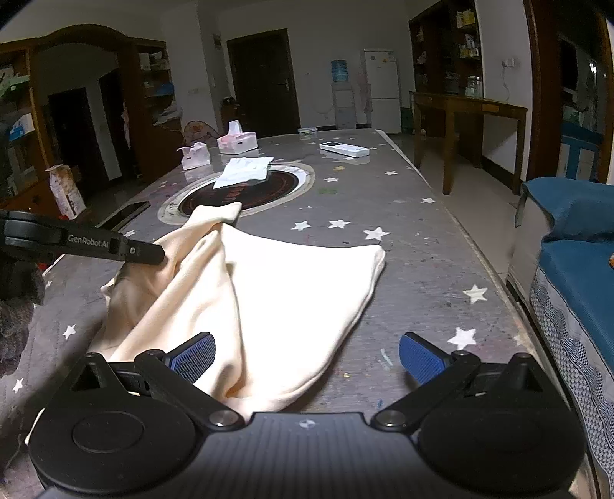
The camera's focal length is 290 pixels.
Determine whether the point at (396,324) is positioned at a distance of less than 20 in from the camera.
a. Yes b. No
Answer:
a
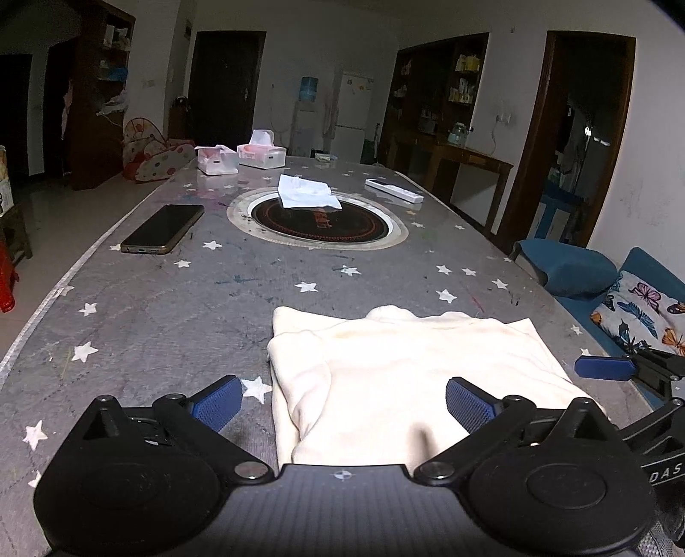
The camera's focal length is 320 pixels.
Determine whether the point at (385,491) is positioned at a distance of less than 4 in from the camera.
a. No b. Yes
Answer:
b
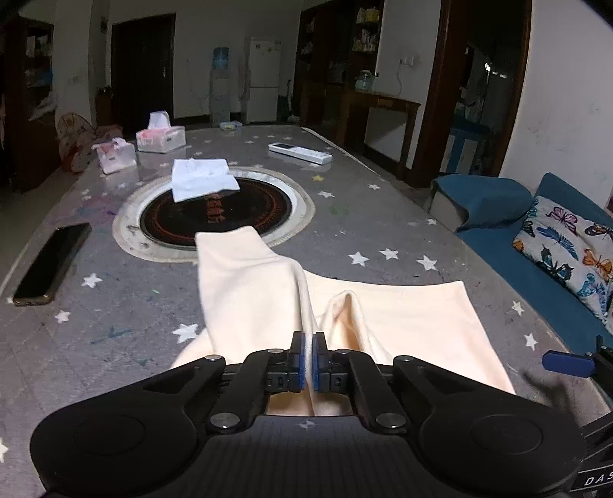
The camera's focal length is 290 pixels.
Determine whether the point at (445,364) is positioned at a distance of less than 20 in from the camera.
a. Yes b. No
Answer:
a
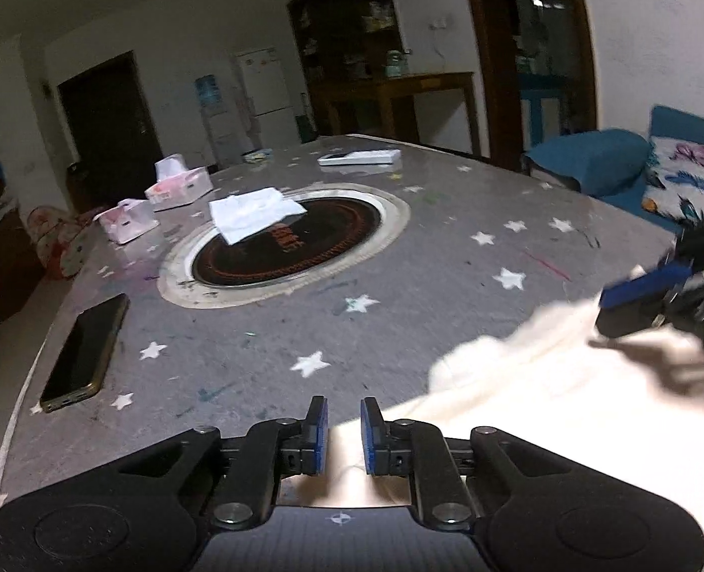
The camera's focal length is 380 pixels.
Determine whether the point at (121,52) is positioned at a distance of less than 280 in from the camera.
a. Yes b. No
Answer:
a
